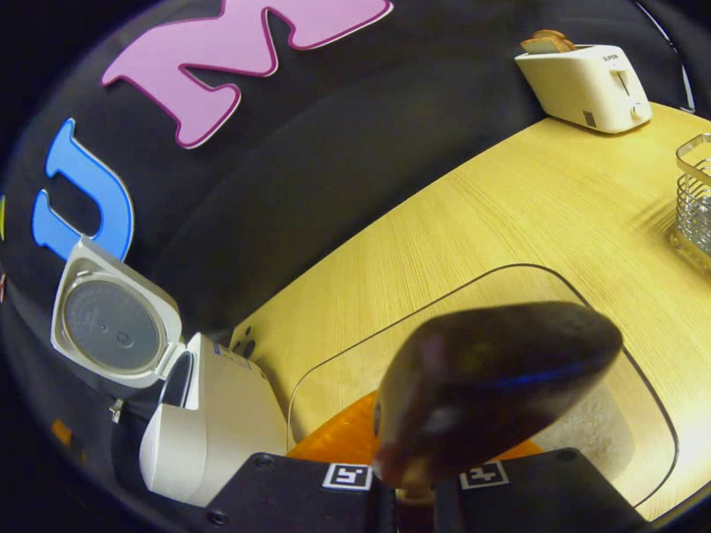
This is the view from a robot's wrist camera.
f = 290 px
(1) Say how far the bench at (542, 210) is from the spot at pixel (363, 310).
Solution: Best guess: 0.287 meters.
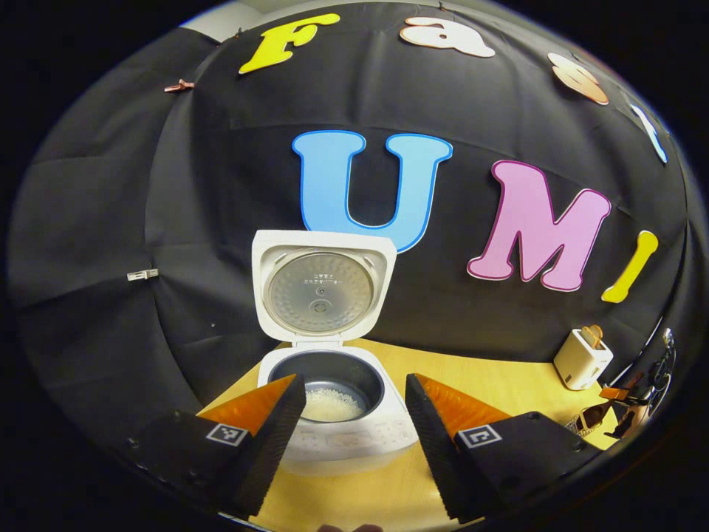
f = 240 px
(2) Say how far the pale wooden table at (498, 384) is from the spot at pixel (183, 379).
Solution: Best guess: 0.964 meters.
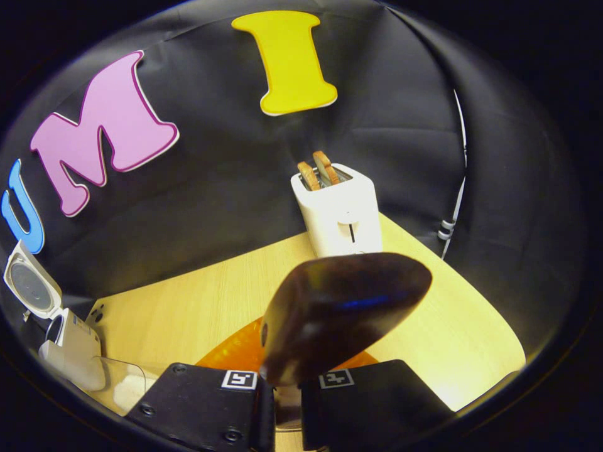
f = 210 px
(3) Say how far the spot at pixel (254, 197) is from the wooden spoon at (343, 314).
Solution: Best guess: 0.410 meters.
